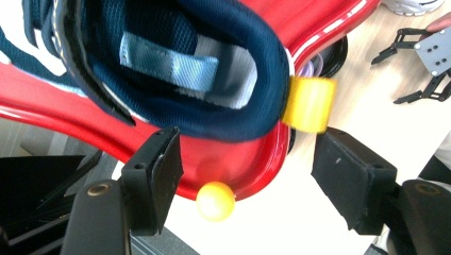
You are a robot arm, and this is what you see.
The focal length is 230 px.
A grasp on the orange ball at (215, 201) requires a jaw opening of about 0.028 metres.
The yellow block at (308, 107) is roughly 0.017 metres across.
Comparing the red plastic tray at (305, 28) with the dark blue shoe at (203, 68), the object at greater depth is the red plastic tray.
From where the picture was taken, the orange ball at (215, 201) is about 0.172 metres away.
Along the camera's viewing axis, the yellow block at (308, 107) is 0.090 metres out.
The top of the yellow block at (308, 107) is 0.418 metres above the table.
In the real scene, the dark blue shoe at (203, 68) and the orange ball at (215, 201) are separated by 0.098 metres, point to point.
